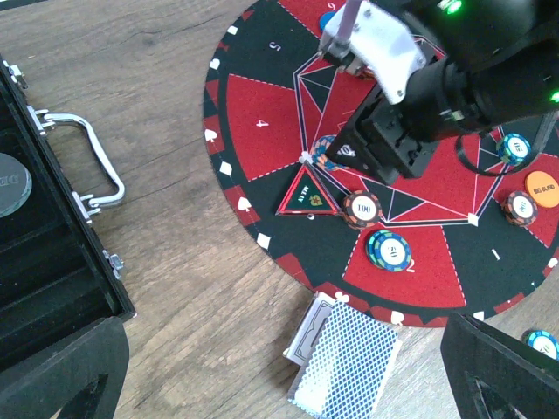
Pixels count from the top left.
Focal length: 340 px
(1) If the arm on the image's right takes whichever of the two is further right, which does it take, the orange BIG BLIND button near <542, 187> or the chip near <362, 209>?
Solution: the orange BIG BLIND button
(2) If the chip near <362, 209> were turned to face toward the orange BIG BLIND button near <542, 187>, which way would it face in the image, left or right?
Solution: right
